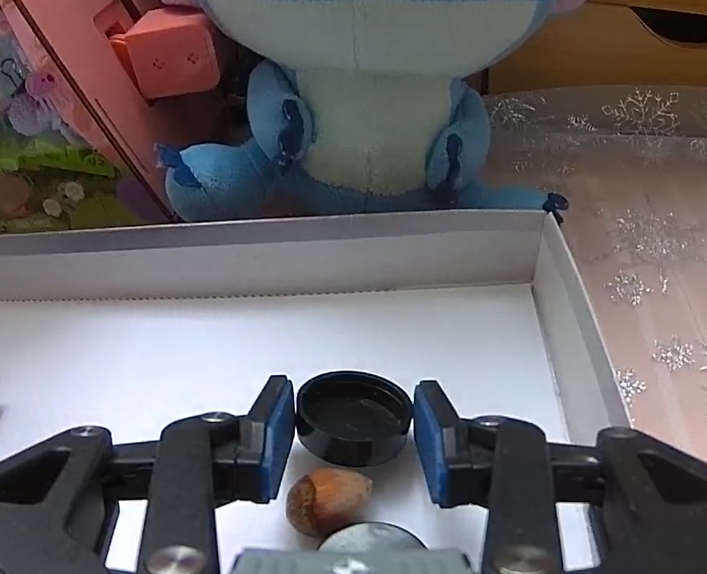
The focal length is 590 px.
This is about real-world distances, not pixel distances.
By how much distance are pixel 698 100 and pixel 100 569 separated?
1.105 ft

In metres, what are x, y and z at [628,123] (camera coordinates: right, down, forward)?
(0.146, -0.085, 0.284)

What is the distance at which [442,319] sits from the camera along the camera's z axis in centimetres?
21.5

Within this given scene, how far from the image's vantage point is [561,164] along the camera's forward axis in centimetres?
27.1

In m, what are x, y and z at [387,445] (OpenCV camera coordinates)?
(0.009, 0.042, 0.155)

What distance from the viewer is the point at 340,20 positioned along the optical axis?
18.3cm

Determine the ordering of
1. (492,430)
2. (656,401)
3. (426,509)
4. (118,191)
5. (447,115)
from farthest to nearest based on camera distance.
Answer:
(118,191) → (447,115) → (656,401) → (426,509) → (492,430)

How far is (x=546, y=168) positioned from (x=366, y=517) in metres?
0.186

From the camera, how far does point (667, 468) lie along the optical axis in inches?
3.02

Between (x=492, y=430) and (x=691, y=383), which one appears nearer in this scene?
(x=492, y=430)

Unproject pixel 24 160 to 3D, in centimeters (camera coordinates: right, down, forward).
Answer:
(-15.5, -5.7, 24.6)

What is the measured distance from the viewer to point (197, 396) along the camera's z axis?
0.198m

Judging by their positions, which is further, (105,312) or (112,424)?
(105,312)

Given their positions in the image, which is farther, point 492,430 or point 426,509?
point 426,509

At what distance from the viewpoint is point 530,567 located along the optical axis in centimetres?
5.8

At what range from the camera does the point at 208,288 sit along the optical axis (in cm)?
23.0

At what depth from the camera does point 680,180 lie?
26.3 centimetres

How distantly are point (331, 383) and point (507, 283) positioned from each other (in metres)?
0.093

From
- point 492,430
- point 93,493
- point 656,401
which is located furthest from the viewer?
point 656,401

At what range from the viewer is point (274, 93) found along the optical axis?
22.0 centimetres

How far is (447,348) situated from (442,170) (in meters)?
0.067

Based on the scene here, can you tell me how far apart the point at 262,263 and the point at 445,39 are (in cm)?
10.6

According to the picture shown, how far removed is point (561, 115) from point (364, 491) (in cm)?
22.0
